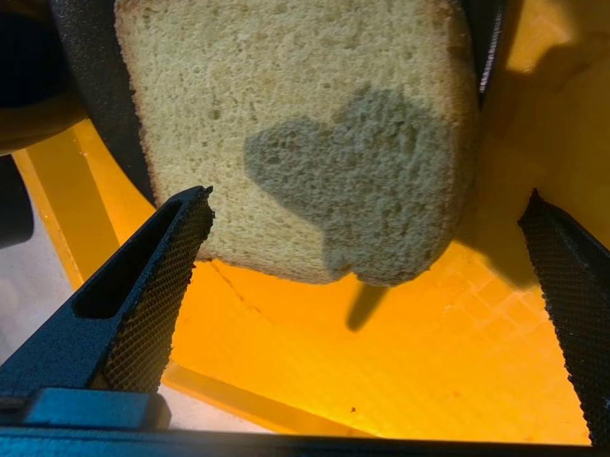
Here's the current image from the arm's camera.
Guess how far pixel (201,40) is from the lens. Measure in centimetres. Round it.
Pixel (201,40) sits about 13 centimetres away.
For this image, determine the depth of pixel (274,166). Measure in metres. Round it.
Close to 0.13 metres.
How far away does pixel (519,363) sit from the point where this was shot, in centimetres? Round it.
About 14 centimetres.
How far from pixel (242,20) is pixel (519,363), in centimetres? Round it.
About 14 centimetres apart.
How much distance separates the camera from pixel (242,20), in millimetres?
Pixel (242,20) sits about 123 millimetres away.
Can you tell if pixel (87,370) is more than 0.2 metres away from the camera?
nope
